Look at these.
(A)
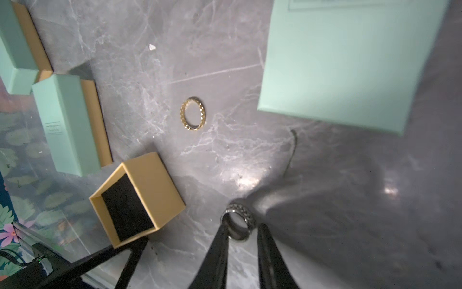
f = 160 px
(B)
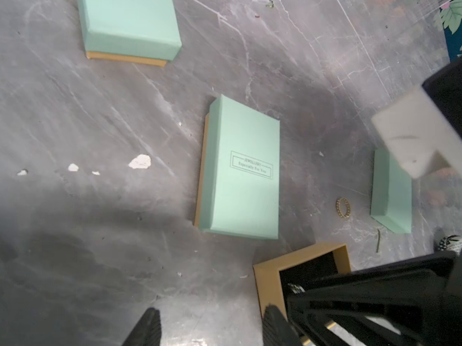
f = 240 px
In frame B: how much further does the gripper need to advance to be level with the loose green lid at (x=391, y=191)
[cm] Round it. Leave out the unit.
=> 17
